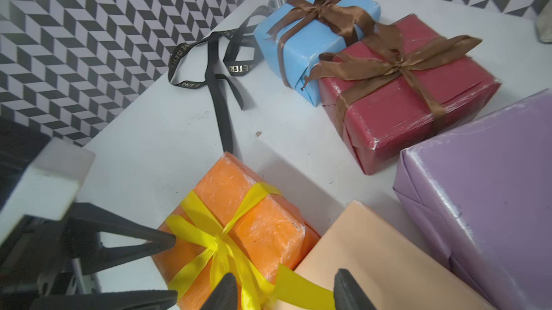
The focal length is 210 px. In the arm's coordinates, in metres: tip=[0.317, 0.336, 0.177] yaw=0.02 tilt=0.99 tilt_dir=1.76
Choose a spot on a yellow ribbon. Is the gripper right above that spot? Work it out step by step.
Yellow ribbon: at (295, 290)
Going straight down, the gripper lands at: (302, 284)
Gap right in the image ≈ -0.006 m
Gap up in the image ≈ -0.005 m
Image right, in the arm's axes = (cos(yaw), sin(yaw)) = (cos(0.02), sin(0.02)) = (1.000, 0.020)
Image up, in the arm's axes = (-sin(yaw), cos(yaw)) = (-0.020, 1.000)
Move = gap right × image right + gap up × image up = -0.006 × (1.000, 0.020) + (-0.005) × (-0.020, 1.000) = (-0.006, -0.005) m
Target = tip + move = (0.317, 0.336) + (-0.006, -0.005) = (0.311, 0.331) m
Distance to move = √((-0.006)² + (-0.005)²) = 0.008 m
Lined up (within 0.02 m)? 0.008 < 0.02, so yes
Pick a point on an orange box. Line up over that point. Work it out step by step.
Orange box: at (274, 237)
Going straight down, the gripper lands at: (302, 284)
Gap right in the image ≈ -0.022 m
Gap up in the image ≈ 0.035 m
Image right, in the arm's axes = (cos(yaw), sin(yaw)) = (cos(0.02), sin(0.02)) = (1.000, 0.020)
Image up, in the arm's axes = (-sin(yaw), cos(yaw)) = (-0.020, 1.000)
Move = gap right × image right + gap up × image up = -0.022 × (1.000, 0.020) + 0.035 × (-0.020, 1.000) = (-0.023, 0.035) m
Target = tip + move = (0.317, 0.336) + (-0.023, 0.035) = (0.294, 0.371) m
Distance to move = √((-0.023)² + 0.035²) = 0.042 m
Lined up already (within 0.02 m)? 0.042 ≥ 0.02, so no
